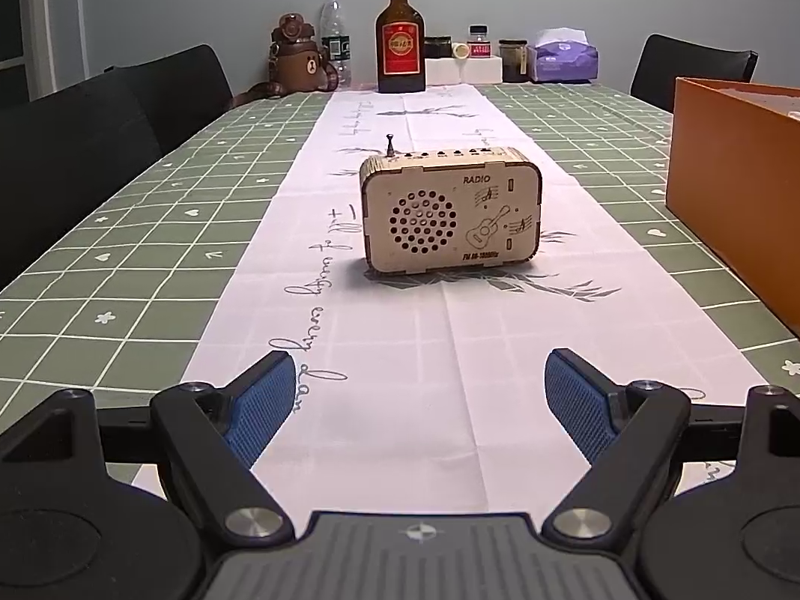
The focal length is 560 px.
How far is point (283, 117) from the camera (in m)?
0.901
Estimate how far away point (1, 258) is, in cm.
37.5
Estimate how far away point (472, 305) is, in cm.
33.0
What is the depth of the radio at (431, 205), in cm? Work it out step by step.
Physical size: about 11.7 cm
Edge pixels: (360, 205), (541, 205)
Size in the image = 541 - 360 = 181 px
Depth = focal length * physical size / size in the image = 560 * 11.7 / 181 = 36.2 cm
